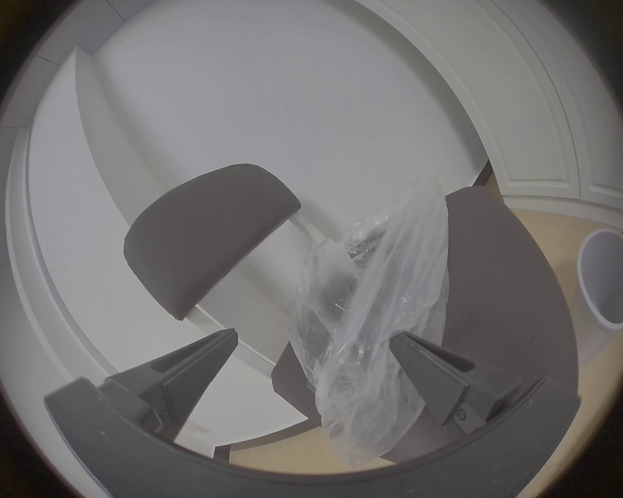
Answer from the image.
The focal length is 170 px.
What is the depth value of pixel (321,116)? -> Its depth is about 50.6 cm.
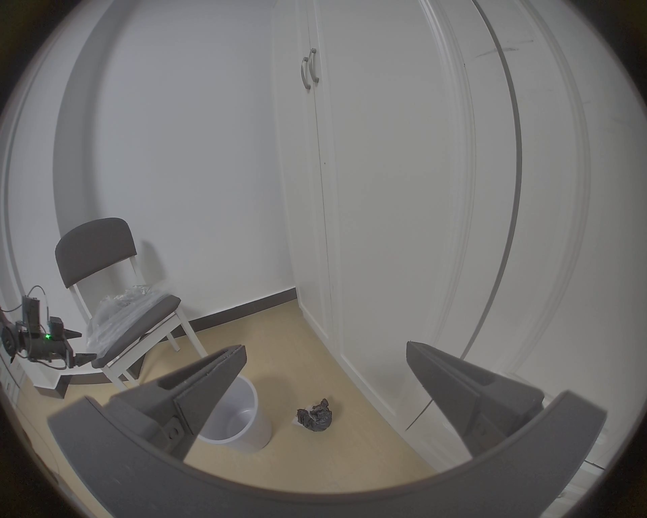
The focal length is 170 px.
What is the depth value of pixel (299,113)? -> Its depth is about 42.7 cm.
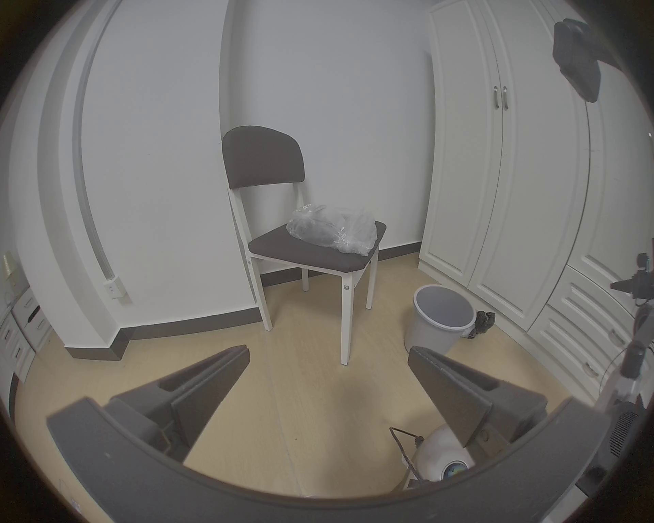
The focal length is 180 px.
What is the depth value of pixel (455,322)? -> Its depth is about 56.8 cm.
